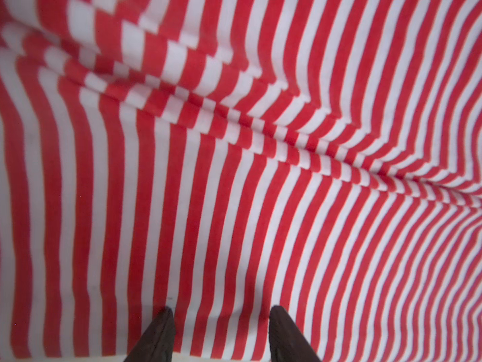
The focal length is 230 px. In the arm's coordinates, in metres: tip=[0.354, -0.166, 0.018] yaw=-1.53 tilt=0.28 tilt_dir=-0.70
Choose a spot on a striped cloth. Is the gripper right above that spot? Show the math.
Striped cloth: pixel (206, 175)
Going straight down, the gripper lands at: (215, 320)
Error right in the picture ~ -0.003 m
Error up in the picture ~ 0.059 m
Picture right, in the arm's axes = (cos(yaw), sin(yaw)) = (cos(-1.53), sin(-1.53)) = (0.041, -0.999)
Picture up, in the arm's axes = (-sin(yaw), cos(yaw)) = (0.999, 0.041)
Move = error right * picture right + error up * picture up = -0.003 * (0.041, -0.999) + 0.059 * (0.999, 0.041) = (0.059, 0.005) m
New position = tip + move = (0.354, -0.166) + (0.059, 0.005) = (0.413, -0.161) m
Distance to move = sqrt(0.059**2 + 0.005**2) = 0.059 m
Lined up (within 0.02 m)? 0.059 >= 0.02, so no
